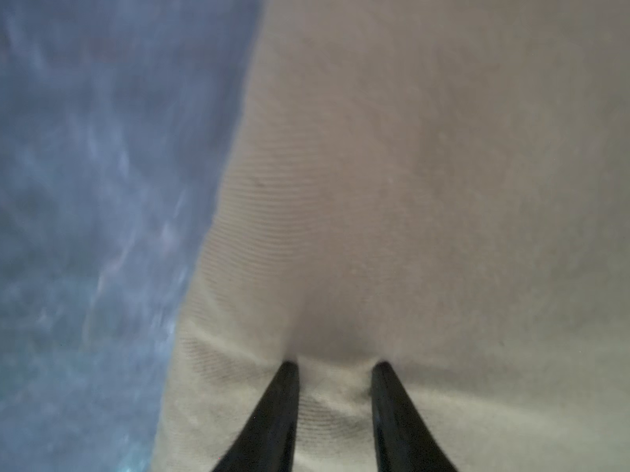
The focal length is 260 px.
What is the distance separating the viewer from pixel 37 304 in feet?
0.325

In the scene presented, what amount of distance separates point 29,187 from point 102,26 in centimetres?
5.0

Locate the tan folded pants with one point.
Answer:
[443,205]

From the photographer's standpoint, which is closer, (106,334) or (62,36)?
(62,36)

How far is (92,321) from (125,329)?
12mm

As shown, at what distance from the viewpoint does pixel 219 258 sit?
0.089m

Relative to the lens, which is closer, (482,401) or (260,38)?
(260,38)

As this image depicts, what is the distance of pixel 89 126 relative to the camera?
77 mm

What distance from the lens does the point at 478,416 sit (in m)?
0.101

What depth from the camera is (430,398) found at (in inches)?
3.88

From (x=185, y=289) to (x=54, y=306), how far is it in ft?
0.158

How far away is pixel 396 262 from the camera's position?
0.283ft

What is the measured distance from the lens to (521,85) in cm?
6.6

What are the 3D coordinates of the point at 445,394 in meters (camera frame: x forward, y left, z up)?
(0.098, -0.049, -0.056)

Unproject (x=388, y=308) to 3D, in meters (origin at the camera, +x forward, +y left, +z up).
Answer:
(0.090, -0.025, -0.023)

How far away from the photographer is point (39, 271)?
0.094 m

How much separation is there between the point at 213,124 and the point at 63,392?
0.401 feet

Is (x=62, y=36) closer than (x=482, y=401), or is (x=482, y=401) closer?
(x=62, y=36)
